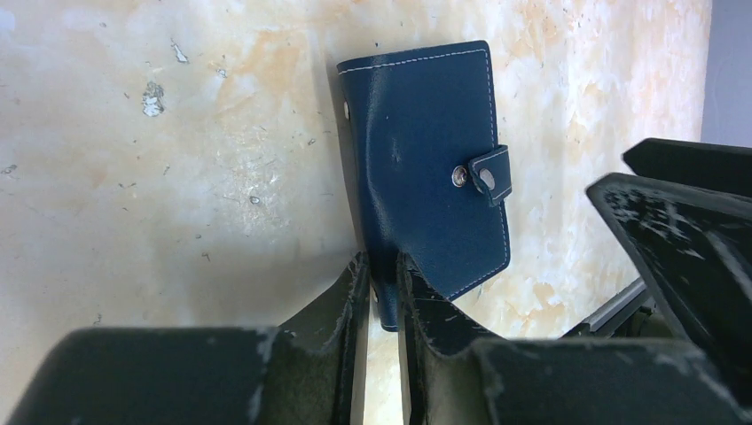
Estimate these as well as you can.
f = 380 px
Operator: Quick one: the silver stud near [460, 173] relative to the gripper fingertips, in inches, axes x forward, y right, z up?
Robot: (0.3, 1.3, 1.4)
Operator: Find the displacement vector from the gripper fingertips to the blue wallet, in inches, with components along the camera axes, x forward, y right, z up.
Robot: (0.0, 0.8, 1.6)
